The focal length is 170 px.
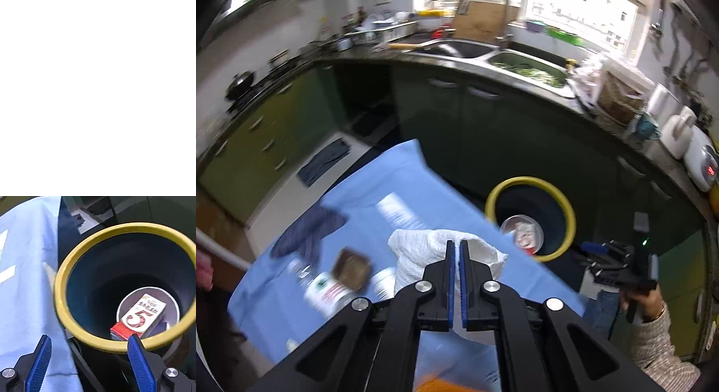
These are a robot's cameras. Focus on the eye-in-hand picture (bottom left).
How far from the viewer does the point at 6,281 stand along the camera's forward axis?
0.837 ft

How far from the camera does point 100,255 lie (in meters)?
0.334

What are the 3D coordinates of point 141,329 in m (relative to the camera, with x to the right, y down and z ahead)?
(0.077, 0.063, 0.296)

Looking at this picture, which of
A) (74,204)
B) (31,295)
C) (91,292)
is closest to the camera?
(31,295)

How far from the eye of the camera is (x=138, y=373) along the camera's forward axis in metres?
0.090

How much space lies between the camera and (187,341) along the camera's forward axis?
1.503 ft

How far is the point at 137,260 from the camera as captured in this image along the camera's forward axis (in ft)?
1.132

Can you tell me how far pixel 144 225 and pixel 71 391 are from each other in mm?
286

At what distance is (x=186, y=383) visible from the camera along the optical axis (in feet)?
0.214

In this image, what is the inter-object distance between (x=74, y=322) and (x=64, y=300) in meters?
0.046

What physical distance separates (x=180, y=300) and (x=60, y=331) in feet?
0.757

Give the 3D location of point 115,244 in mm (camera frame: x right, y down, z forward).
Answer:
(35, -95, 328)

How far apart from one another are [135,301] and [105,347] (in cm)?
19.9

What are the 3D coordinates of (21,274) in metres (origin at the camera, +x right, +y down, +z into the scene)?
(-0.116, -0.030, 0.248)

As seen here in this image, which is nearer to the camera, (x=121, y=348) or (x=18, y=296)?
(x=121, y=348)

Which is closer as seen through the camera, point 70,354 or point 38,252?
point 70,354

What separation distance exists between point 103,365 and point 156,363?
0.811 m

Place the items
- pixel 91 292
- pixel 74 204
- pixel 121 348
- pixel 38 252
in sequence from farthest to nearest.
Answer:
pixel 74 204
pixel 91 292
pixel 38 252
pixel 121 348

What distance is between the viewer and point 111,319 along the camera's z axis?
0.375m

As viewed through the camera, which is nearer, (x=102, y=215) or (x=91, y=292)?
(x=91, y=292)

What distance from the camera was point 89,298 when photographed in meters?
0.346

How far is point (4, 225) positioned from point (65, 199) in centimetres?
152.8

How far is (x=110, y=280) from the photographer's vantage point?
1.203 feet
